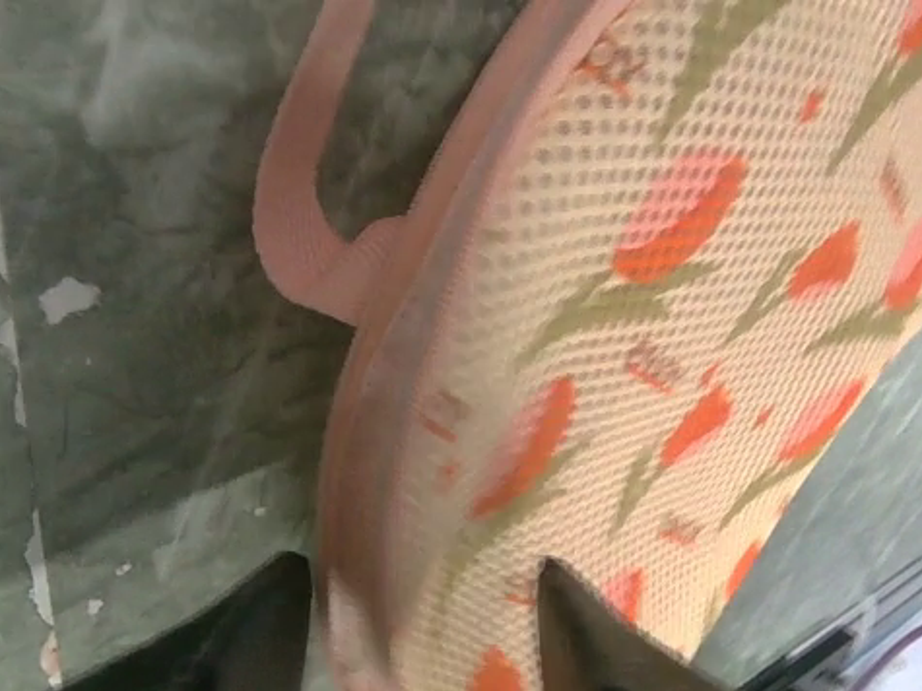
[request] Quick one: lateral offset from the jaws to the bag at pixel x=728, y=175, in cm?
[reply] 5.8 right
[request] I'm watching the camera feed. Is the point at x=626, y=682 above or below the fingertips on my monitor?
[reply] below
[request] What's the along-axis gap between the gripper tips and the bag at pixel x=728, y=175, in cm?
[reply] 6.6
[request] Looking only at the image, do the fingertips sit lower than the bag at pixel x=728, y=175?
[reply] yes
